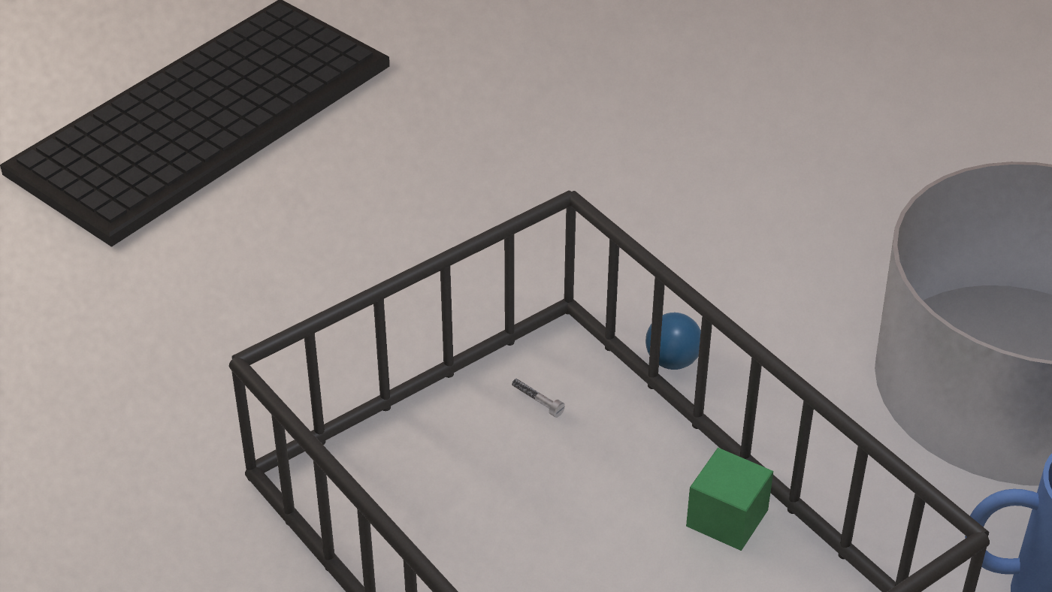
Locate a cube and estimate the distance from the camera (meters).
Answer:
(729, 498), 1.178 meters

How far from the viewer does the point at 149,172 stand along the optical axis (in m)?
1.447

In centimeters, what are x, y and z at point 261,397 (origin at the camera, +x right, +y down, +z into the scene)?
(-16.1, 6.1, 114.3)

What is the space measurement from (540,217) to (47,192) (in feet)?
1.344

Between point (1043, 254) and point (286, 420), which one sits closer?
point (286, 420)

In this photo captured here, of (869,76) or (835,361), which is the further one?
(869,76)

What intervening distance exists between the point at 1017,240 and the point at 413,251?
17.30 inches

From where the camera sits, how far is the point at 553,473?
4.084ft

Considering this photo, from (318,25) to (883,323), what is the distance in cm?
57.7

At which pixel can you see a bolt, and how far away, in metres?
(539, 397), 1.284 metres

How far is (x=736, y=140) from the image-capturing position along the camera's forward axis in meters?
1.506

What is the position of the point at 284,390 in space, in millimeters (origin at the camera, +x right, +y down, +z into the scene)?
(-167, 65, 1300)

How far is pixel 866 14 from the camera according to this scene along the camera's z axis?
64.36 inches

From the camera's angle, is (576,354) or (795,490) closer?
(795,490)

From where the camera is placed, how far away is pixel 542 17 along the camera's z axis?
1.630m

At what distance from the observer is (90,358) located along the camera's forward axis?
1.322 meters

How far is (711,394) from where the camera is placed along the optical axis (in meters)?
1.298

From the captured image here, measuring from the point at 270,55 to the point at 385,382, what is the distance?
407 millimetres

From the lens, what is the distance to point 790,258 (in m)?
1.402
